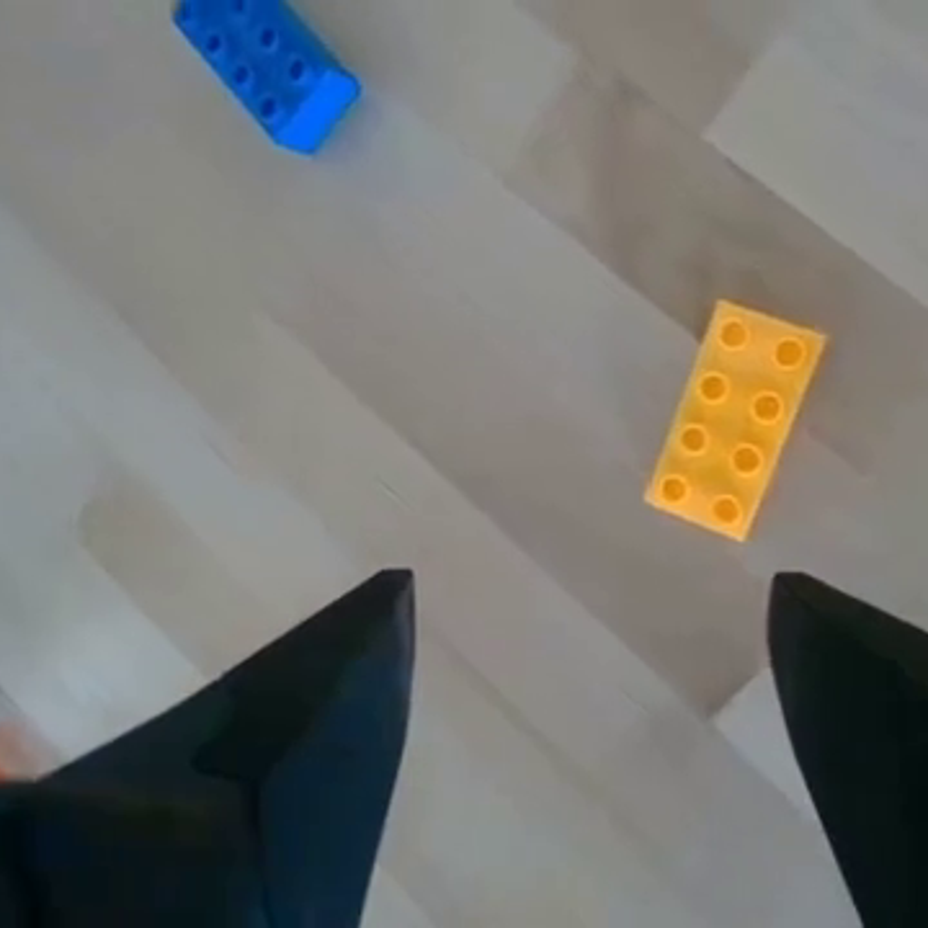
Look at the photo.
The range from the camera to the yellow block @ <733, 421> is 25.0 cm.
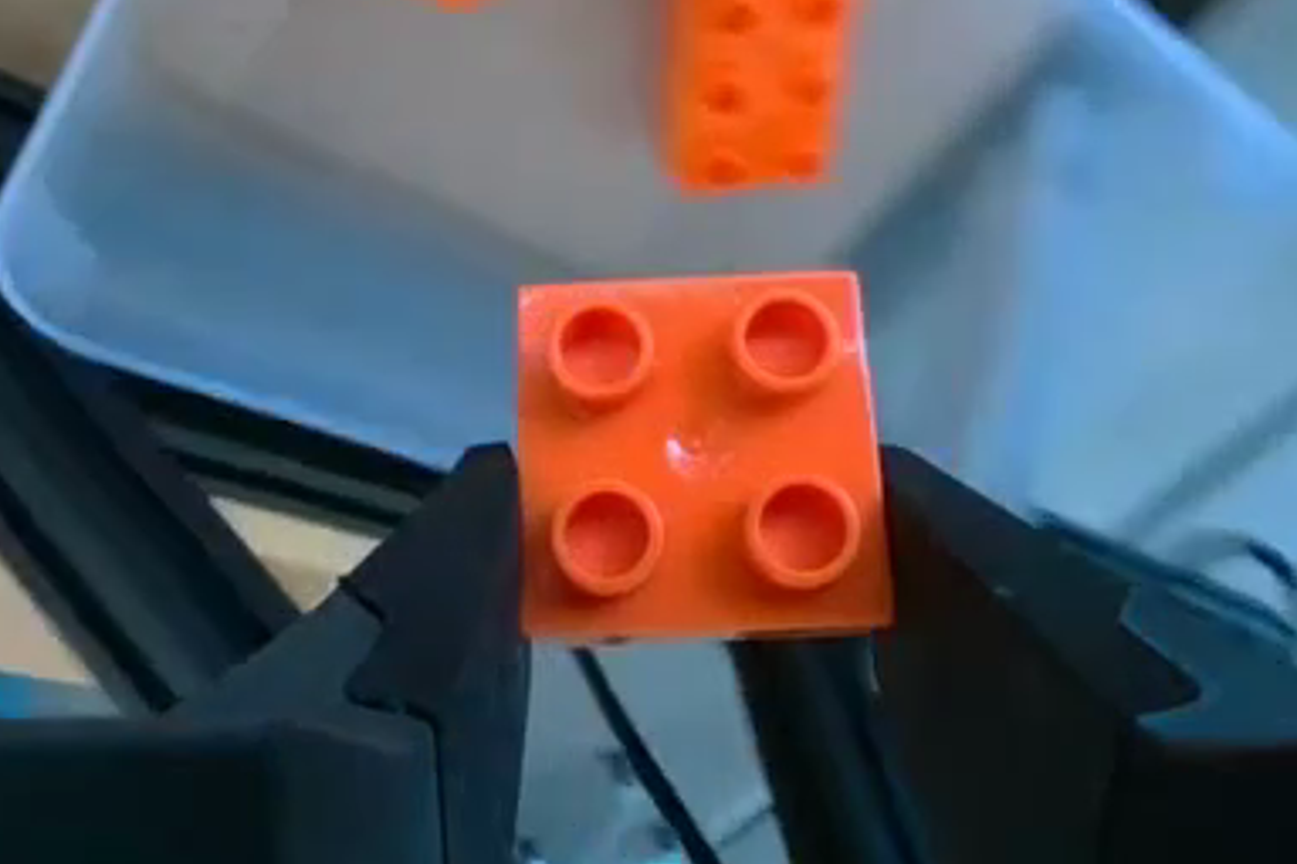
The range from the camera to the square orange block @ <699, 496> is 9.5 cm.
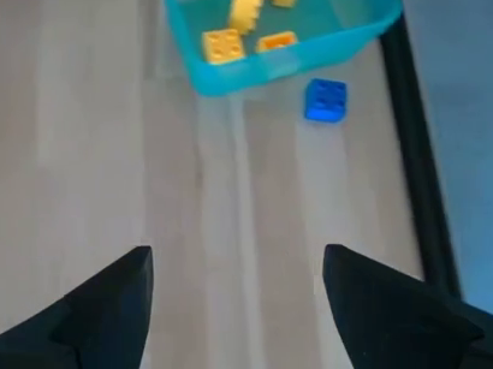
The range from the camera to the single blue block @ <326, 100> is 35.0 cm.
